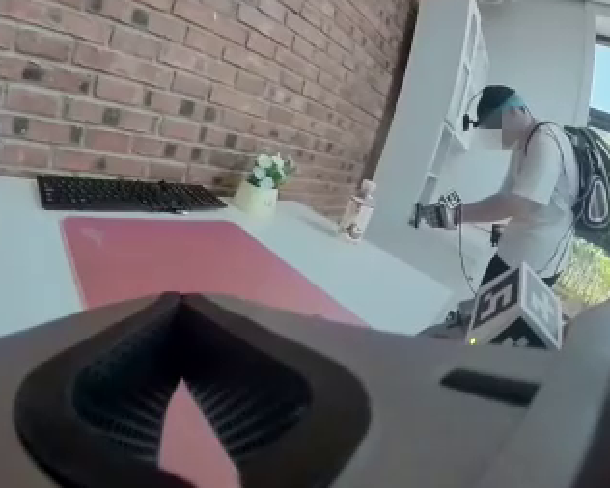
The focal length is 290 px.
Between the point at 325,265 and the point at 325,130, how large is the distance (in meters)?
0.677

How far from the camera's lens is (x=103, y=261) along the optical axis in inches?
13.61

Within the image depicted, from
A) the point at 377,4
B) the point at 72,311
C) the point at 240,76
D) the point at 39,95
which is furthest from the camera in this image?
the point at 377,4

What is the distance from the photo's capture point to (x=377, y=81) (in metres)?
1.332

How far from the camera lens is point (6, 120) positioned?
1.030ft

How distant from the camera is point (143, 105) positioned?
1.745 ft

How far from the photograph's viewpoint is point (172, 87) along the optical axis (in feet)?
1.857

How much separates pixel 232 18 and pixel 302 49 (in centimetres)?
31.2

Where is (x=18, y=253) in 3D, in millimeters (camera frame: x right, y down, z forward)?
(-348, 40, 258)

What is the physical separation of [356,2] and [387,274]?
0.995 meters

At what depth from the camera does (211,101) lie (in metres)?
0.674

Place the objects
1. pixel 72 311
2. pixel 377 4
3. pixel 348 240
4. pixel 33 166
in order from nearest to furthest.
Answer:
pixel 72 311
pixel 33 166
pixel 348 240
pixel 377 4

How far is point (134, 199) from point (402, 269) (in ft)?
2.371

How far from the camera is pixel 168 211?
1.899ft

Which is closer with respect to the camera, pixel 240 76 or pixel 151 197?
pixel 151 197

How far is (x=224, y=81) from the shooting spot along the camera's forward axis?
0.675 m

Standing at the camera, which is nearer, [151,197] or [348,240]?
[151,197]

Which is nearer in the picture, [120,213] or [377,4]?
[120,213]

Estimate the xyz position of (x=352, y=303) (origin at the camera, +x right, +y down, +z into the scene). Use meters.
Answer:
(0.087, 0.108, 0.578)

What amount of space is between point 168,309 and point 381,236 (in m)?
1.584

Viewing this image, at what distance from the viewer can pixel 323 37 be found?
895 mm

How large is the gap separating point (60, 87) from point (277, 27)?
643mm

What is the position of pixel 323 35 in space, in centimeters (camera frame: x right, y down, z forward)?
(11.8, -70.1, 89.0)
